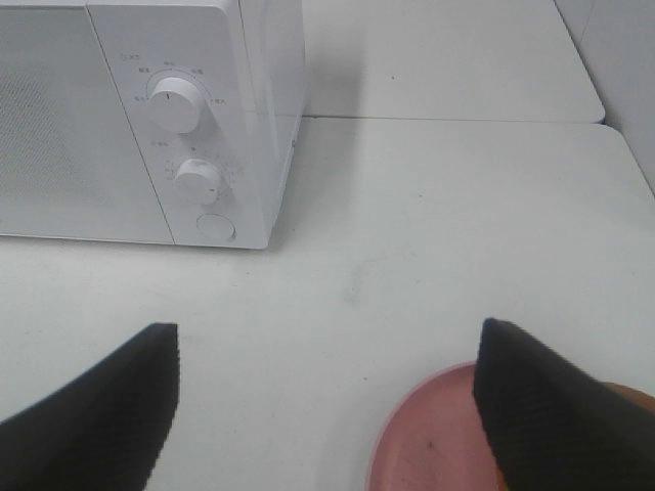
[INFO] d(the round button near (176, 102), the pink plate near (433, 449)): 12 in
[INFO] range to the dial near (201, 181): 16 in
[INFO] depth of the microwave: 15 in
